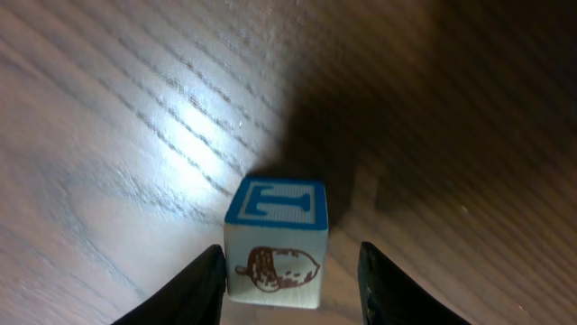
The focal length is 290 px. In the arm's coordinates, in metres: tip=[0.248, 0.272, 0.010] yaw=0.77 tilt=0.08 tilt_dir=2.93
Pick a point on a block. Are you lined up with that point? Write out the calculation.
Block: at (277, 217)
Spot straight below the gripper: (285, 268)
Gap right in the image ≈ -0.002 m
Gap up in the image ≈ 0.022 m
Image right, in the arm's axes = (cos(yaw), sin(yaw)) = (cos(0.77), sin(0.77)) = (0.718, 0.696)
Image up, in the arm's axes = (-sin(yaw), cos(yaw)) = (-0.696, 0.718)
Move = gap right * image right + gap up * image up = -0.002 * (0.718, 0.696) + 0.022 * (-0.696, 0.718) = (-0.017, 0.014) m
Target = tip + move = (0.248, 0.272) + (-0.017, 0.014) = (0.231, 0.286) m
Distance to move = sqrt((-0.017)^2 + 0.014^2) = 0.022 m
Lined up (within 0.02 m)? 0.022 >= 0.02, so no
